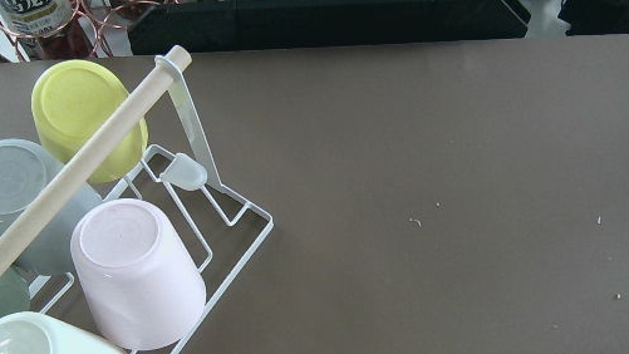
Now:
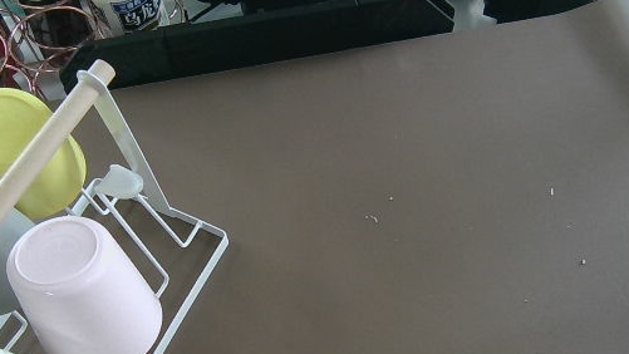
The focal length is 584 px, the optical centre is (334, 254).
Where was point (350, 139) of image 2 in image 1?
[406, 138]
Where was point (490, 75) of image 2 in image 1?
[556, 90]
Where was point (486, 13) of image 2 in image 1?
[561, 16]
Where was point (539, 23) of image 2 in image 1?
[615, 40]
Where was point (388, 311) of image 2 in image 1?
[418, 317]
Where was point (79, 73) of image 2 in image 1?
[157, 56]
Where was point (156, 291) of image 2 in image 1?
[199, 267]
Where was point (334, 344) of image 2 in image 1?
[362, 342]
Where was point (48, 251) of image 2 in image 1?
[111, 233]
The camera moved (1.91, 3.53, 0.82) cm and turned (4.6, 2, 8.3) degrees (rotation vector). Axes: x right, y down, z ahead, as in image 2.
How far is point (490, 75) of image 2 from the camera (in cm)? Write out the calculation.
Same point in image 1: (556, 90)
Lens distortion: small
With the camera's turn undone = (556, 90) rotated by (-4.6, -2, -8.3) degrees = (507, 113)
Shift in y = 113 − 75 = 38 px
Pixels from centre = 113 − 254 = -141 px
Depth = (focal length × move down − pixels from centre × move ahead) / shift = (584 × 3.53 − (-141) × 0.82) / 38 = (2061.52 − (-115.62)) / 38 = 2177.14 / 38 = 57.3 cm
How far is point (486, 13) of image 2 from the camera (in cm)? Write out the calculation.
Same point in image 1: (561, 16)
Lens distortion: small
With the camera's turn undone = (561, 16) rotated by (-4.6, -2, -8.3) degrees = (500, 44)
Shift in y = 44 − 13 = 31 px
Pixels from centre = 44 − 254 = -210 px
Depth = (focal length × move down − pixels from centre × move ahead) / shift = (584 × 3.53 − (-210) × 0.82) / 31 = (2061.52 − (-172.2)) / 31 = 2233.72 / 31 = 72.1 cm
